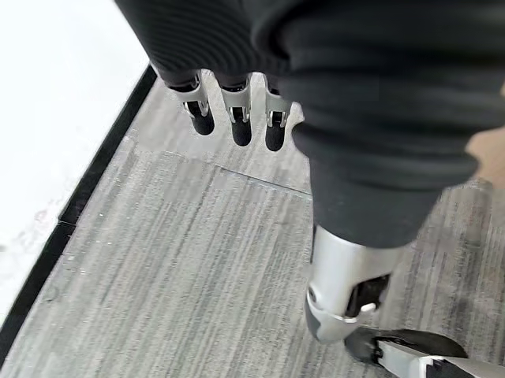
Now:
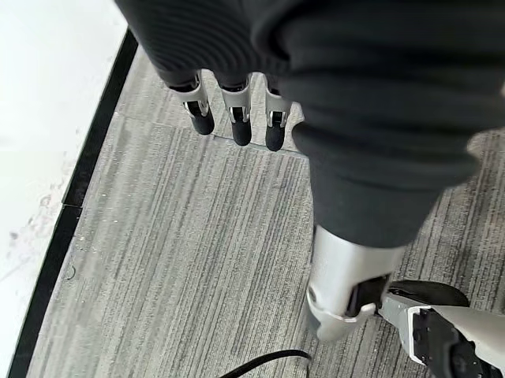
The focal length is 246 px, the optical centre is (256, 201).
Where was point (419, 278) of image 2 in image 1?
[418, 328]
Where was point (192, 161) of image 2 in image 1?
[197, 190]
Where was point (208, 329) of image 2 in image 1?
[196, 369]
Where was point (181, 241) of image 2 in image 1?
[177, 269]
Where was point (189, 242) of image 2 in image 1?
[185, 272]
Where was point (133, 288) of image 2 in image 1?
[119, 317]
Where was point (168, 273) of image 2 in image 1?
[158, 303]
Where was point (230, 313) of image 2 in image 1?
[221, 353]
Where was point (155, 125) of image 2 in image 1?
[164, 153]
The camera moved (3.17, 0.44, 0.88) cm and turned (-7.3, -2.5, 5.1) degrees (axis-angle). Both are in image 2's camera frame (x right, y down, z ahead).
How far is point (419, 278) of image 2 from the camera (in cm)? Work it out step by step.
Match in image 1: (418, 328)
Lens distortion: small
Without the rotation = (418, 328) rotated by (7.3, 2.5, -5.1) degrees = (434, 279)
Disparity in x = 434 − 419 = 15 px
Pixels from centre = 434 − 256 = 178 px
Depth = (focal length × move right − pixels from centre × move ahead) ÷ disparity = (246 × 3.17 − 178 × 0.88) ÷ 15 = (779.82 − 156.64) ÷ 15 = 623.18 ÷ 15 = 41.5 cm
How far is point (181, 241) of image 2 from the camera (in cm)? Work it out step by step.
Match in image 1: (177, 269)
Lens distortion: small
Without the rotation = (177, 269) rotated by (7.3, 2.5, -5.1) degrees = (195, 242)
Disparity in x = 195 − 181 = 14 px
Pixels from centre = 195 − 256 = -61 px
Depth = (focal length × move right − pixels from centre × move ahead) ÷ disparity = (246 × 3.17 − (-61) × 0.88) ÷ 14 = (779.82 − (-53.68)) ÷ 14 = 833.5 ÷ 14 = 59.5 cm
